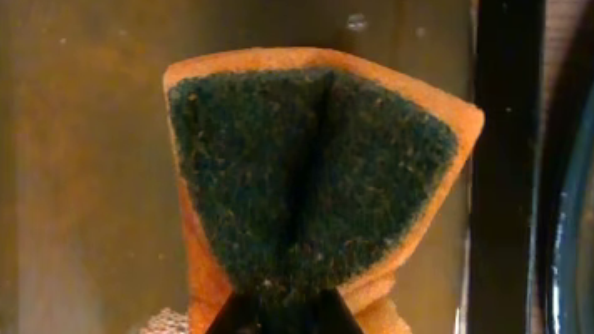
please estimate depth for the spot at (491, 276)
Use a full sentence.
The spot at (491, 276) lies at roughly 17.8 cm from the camera.

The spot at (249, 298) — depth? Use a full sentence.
The distance from the camera to the spot at (249, 298) is 8.6 cm.

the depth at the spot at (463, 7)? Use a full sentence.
Relative to the camera, the spot at (463, 7) sits at a depth of 17.6 cm.

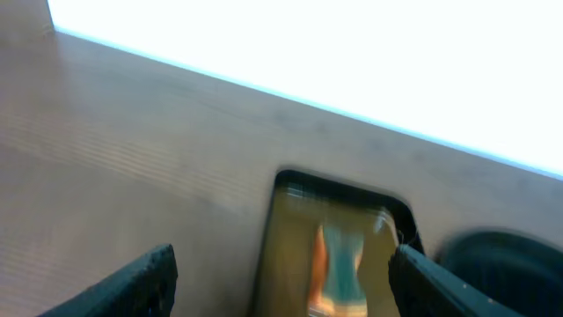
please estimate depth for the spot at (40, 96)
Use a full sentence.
The spot at (40, 96) lies at roughly 42.6 cm from the camera.

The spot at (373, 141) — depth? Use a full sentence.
The distance from the camera to the spot at (373, 141) is 57.3 cm.

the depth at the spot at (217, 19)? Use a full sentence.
Relative to the camera, the spot at (217, 19) sits at a depth of 55.2 cm.

